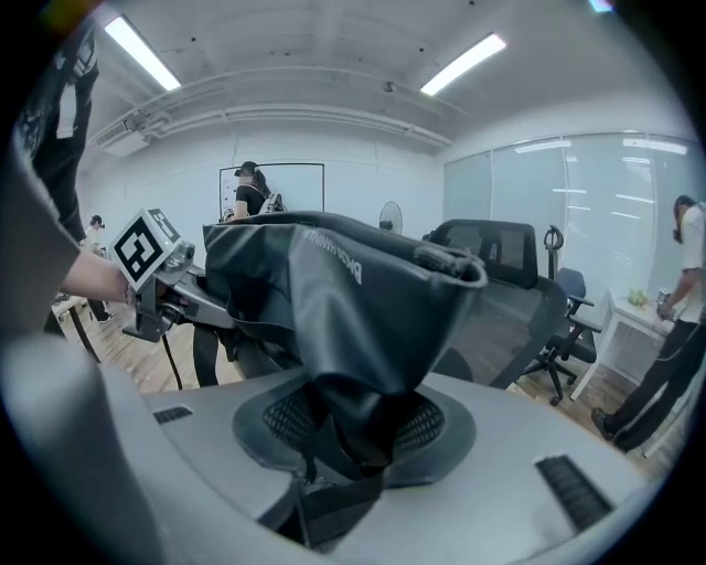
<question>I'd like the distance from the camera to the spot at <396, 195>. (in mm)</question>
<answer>About 2943mm.</answer>
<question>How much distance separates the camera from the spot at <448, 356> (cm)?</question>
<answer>I'd say 41.0cm.</answer>
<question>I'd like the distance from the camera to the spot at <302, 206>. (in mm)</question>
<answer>1804mm or so.</answer>
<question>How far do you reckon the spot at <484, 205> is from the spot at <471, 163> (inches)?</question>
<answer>~32.6in</answer>
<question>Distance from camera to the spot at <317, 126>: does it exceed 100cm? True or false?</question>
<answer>True</answer>
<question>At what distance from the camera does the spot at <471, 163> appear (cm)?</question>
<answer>Roughly 219.7cm from the viewpoint.</answer>
